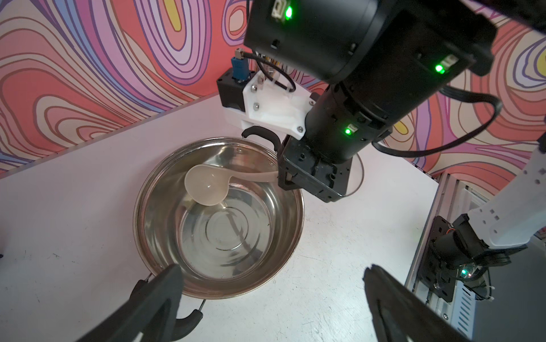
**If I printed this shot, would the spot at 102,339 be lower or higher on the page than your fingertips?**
Lower

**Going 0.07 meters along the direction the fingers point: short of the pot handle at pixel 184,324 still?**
No

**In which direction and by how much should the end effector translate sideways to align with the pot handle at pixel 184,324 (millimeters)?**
98 to the left

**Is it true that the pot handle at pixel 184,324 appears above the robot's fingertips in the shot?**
No

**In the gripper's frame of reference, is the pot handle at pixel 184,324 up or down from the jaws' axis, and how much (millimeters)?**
151 down

